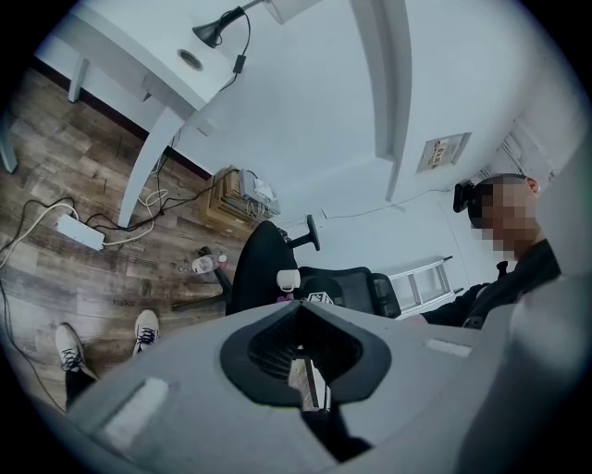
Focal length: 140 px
Which object lies further away from the lens, the spot at (292,277) or the spot at (395,306)?
(A) the spot at (292,277) (B) the spot at (395,306)
Answer: B
The spot at (193,292) is how far from the camera?
(A) 30.3 centimetres (B) 65.8 centimetres
Answer: B
please estimate depth for the spot at (187,164)
(A) 21.8 centimetres (B) 40.9 centimetres (C) 77.0 centimetres (D) 144.7 centimetres
Answer: C
Which is closer: the spot at (231,141), the spot at (374,165)?
(A) the spot at (231,141) (B) the spot at (374,165)
Answer: A
Please compute the straight-line distance between the spot at (193,292) and the spot at (292,277).
(A) 16.8 centimetres (B) 25.6 centimetres (C) 38.9 centimetres (D) 59.1 centimetres
Answer: D
what is distance of the spot at (240,161) to the camera
(A) 42.8 centimetres (B) 10.3 centimetres (C) 87.4 centimetres (D) 21.0 centimetres
Answer: C
